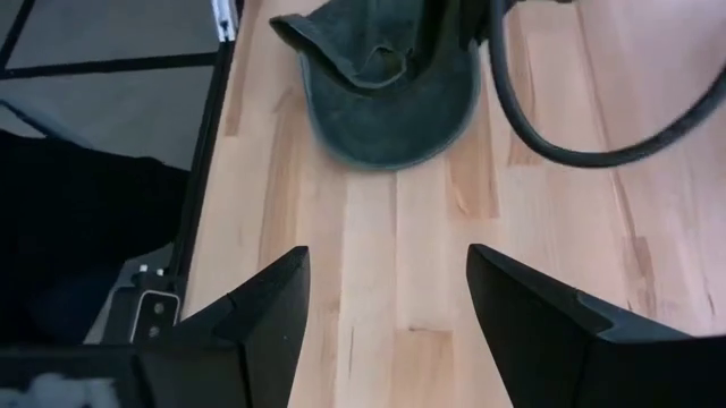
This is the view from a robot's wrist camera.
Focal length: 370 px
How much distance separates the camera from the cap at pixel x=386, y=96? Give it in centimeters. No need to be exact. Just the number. 35
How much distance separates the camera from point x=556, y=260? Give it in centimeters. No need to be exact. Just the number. 30
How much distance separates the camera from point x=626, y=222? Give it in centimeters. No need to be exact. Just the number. 30
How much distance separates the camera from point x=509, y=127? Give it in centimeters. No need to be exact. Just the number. 34
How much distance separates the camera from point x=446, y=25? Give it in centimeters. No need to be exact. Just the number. 33
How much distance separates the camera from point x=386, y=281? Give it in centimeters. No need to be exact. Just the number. 31
